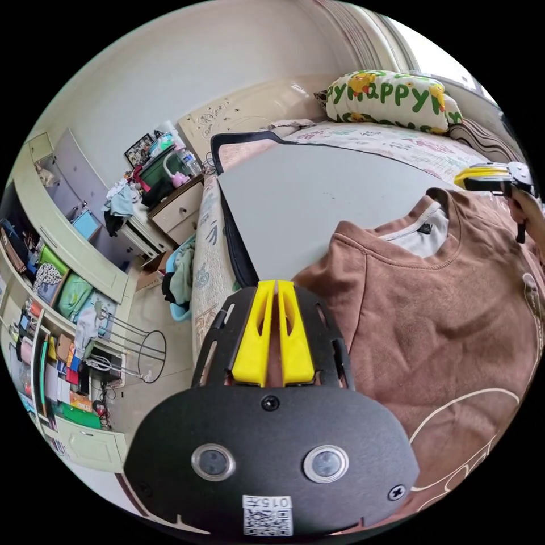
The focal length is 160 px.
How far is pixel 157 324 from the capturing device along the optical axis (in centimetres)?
101.5

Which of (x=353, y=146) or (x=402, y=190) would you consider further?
(x=353, y=146)

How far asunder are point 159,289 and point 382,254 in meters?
1.648

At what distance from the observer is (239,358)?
6.7 centimetres

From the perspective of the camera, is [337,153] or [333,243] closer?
[333,243]

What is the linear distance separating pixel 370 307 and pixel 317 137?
1.015m

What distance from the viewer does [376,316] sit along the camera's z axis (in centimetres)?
13.0

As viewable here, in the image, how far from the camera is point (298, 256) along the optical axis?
0.215 meters

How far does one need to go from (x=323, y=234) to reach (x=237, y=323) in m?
0.189

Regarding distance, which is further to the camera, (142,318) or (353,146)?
(142,318)

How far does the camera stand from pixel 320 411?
4.1cm

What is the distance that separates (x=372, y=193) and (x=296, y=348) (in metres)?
0.309

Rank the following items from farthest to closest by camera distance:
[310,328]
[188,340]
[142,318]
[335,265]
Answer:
[142,318] → [188,340] → [335,265] → [310,328]

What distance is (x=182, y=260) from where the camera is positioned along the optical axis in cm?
62.1

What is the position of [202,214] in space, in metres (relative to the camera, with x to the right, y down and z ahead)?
(-0.271, -0.242, 0.545)

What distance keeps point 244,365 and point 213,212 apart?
20.92 inches

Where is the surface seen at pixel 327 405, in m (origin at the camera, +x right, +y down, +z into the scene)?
(0.019, 0.044, 0.043)

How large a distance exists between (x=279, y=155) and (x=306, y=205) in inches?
21.45

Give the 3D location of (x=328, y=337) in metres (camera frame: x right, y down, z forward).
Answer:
(0.028, 0.030, 0.075)

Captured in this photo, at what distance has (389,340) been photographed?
0.112 metres

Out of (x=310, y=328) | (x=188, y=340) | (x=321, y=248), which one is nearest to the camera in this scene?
(x=310, y=328)

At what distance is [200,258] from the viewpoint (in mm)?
368

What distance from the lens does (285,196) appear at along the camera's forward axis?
33.6 cm
